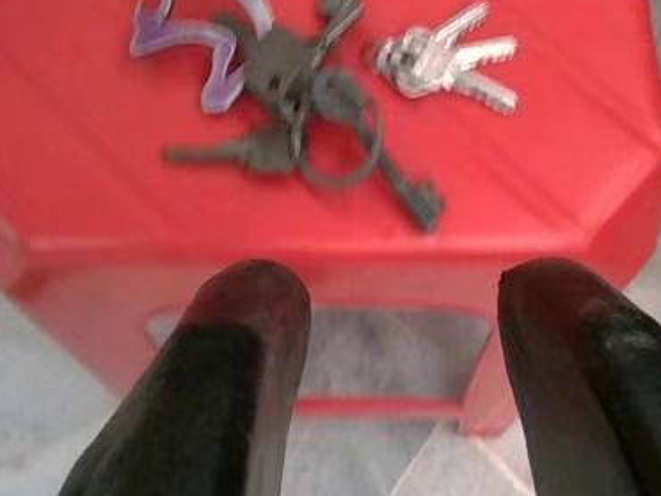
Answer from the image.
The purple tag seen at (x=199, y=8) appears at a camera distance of 10.6 inches.
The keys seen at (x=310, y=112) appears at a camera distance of 9.9 inches.
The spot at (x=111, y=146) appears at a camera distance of 10.0 inches.
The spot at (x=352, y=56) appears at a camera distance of 10.3 inches.
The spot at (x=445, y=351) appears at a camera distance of 26.0 inches.
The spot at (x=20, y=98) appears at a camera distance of 10.3 inches.
